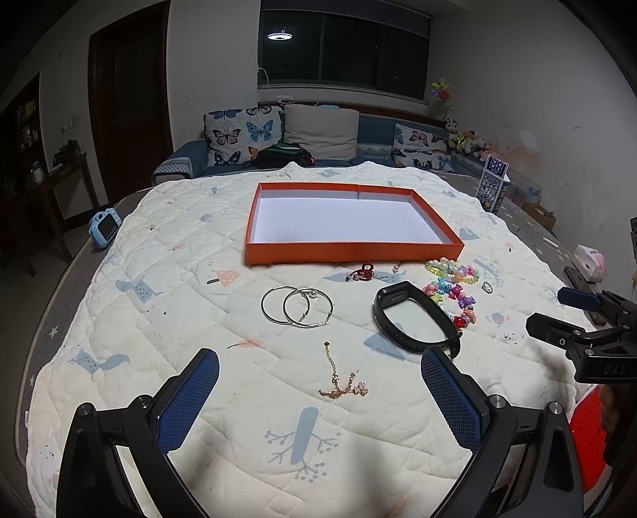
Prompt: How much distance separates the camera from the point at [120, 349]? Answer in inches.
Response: 7.2

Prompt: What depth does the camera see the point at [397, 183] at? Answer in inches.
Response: 20.6

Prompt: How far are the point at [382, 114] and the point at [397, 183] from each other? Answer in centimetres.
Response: 209.0

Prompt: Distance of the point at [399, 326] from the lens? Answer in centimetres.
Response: 23.2

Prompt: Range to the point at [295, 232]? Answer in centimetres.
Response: 34.5

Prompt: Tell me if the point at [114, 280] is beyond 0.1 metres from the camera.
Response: yes

